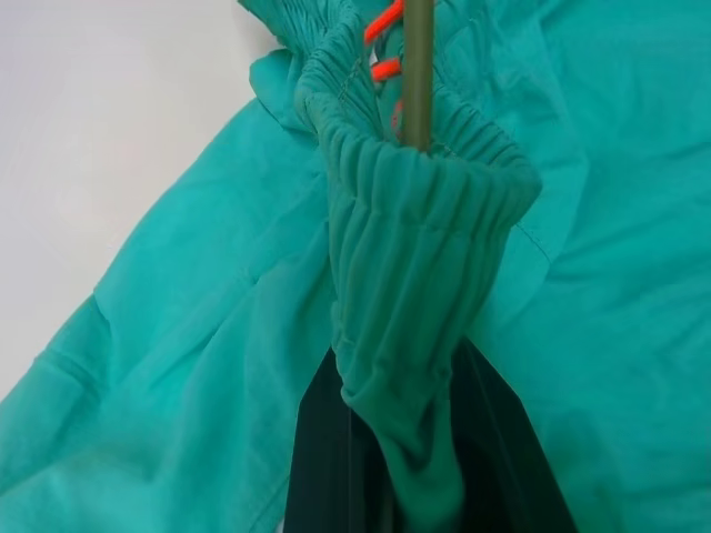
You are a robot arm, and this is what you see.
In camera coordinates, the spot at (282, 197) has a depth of 6 in.
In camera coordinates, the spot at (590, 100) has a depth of 6 in.
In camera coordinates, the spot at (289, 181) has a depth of 6 in.
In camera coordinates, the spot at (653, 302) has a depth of 5 in.
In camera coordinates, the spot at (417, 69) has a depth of 3 in.
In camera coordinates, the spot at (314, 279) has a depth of 4 in.
